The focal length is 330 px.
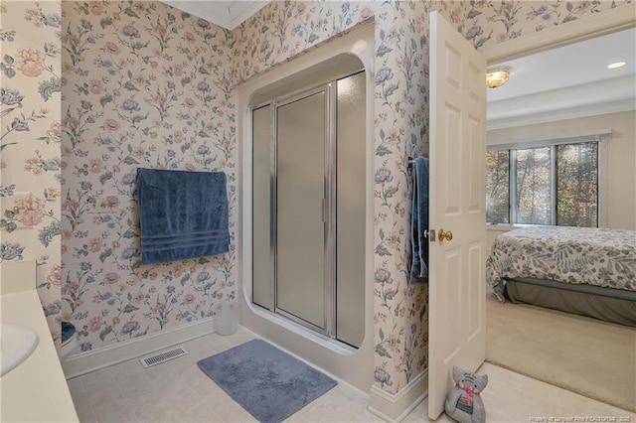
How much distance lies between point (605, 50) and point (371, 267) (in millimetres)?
3554

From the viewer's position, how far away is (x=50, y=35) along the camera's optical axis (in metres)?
1.36

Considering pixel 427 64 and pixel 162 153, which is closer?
pixel 427 64

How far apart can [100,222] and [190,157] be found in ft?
2.57

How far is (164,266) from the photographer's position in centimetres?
250

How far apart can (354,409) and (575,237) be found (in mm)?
3015

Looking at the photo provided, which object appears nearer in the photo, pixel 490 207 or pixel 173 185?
pixel 173 185

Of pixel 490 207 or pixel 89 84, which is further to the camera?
pixel 490 207

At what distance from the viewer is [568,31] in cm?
169

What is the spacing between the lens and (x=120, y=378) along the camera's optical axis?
207cm

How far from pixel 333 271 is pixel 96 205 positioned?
1.64m

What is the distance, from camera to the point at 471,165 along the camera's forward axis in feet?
6.48

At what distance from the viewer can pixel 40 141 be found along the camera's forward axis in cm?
134

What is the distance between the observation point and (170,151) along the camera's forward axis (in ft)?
8.17

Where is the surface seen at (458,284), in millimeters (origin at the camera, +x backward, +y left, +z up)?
(-1851, -795, -413)

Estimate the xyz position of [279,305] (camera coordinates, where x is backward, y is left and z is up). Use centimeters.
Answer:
(-266, 31, -76)

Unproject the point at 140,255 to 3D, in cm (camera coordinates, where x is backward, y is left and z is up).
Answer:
(-238, 129, -32)

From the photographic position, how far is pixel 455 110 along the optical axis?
1.79 metres

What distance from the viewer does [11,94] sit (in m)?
1.29

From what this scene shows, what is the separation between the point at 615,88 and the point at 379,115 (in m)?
4.43

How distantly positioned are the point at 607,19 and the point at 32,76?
2.61 metres

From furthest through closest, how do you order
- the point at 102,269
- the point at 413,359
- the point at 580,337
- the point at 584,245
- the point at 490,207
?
1. the point at 490,207
2. the point at 584,245
3. the point at 580,337
4. the point at 102,269
5. the point at 413,359

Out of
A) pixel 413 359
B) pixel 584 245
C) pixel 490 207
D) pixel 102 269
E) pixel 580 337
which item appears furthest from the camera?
pixel 490 207
